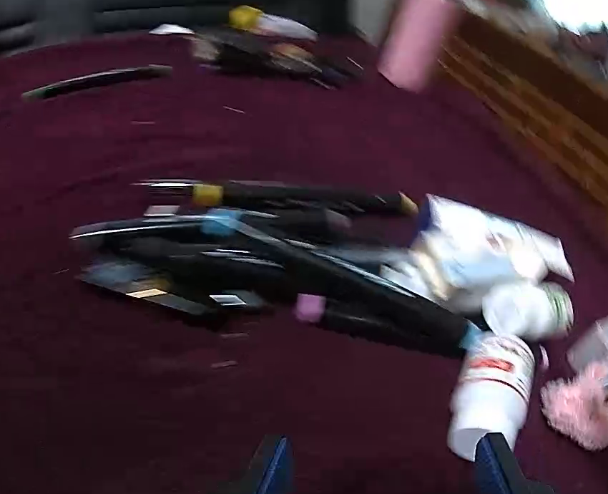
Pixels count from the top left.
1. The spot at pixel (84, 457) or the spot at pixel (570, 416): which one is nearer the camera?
spot at pixel (84, 457)
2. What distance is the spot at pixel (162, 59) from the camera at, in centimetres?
47.7
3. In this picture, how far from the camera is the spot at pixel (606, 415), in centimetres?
18.5
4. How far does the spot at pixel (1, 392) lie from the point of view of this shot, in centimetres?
16.4
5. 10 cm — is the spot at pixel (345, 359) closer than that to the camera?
no
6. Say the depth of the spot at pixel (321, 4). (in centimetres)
137.3
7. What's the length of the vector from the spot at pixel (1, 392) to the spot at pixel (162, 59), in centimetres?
42.5
